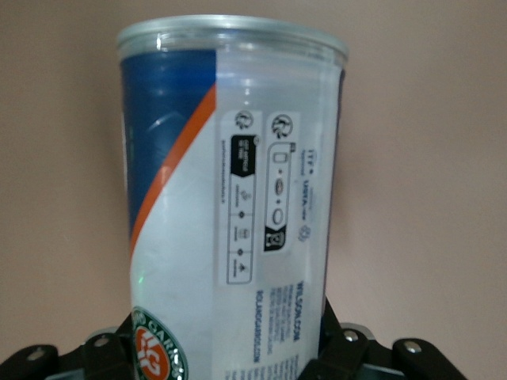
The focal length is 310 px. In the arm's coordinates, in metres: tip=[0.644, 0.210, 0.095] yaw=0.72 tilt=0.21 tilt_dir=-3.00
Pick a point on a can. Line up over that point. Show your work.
Can: pixel (229, 198)
Going straight down, the gripper lands at: (234, 302)
Offset right in the picture: about 0.016 m
Offset up in the picture: about 0.058 m
Picture right, in the arm's axes = (cos(yaw), sin(yaw)) = (cos(0.72), sin(0.72)) = (0.752, 0.659)
Picture up, in the arm's axes = (-sin(yaw), cos(yaw)) = (-0.659, 0.752)
Move = offset right * picture right + offset up * picture up = 0.016 * (0.752, 0.659) + 0.058 * (-0.659, 0.752) = (-0.026, 0.054) m
New position = tip + move = (0.644, 0.210) + (-0.026, 0.054) = (0.618, 0.264) m
Length of the move = sqrt((-0.026)^2 + 0.054^2) = 0.060 m
Lined up already (within 0.02 m)? 0.060 >= 0.02, so no
